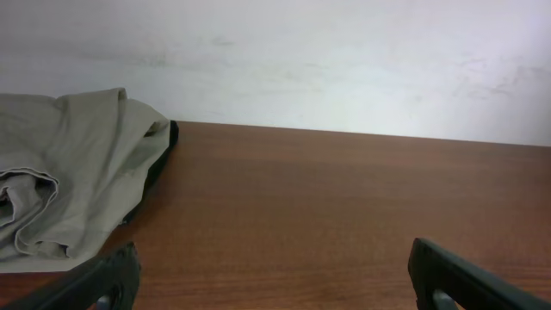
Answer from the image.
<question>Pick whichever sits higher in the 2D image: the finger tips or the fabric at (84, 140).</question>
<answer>The fabric at (84, 140).</answer>
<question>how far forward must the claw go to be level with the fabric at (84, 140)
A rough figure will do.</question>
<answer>23cm.</answer>
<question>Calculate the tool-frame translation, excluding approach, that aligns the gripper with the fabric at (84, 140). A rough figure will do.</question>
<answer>Left by 22cm, down by 6cm.</answer>
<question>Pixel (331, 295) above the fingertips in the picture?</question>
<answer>No.</answer>
